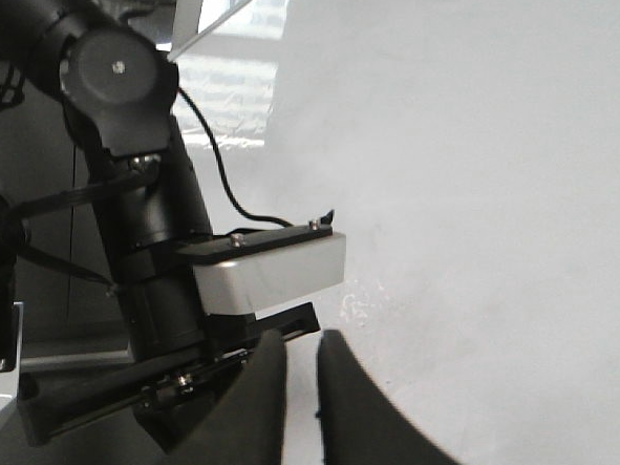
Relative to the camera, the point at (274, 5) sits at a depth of 30.5 inches.
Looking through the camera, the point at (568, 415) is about 12.2 inches away.
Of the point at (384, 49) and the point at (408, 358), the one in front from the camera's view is the point at (408, 358).
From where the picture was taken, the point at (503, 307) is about 14.3 inches away.
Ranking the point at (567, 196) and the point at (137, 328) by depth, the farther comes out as the point at (567, 196).
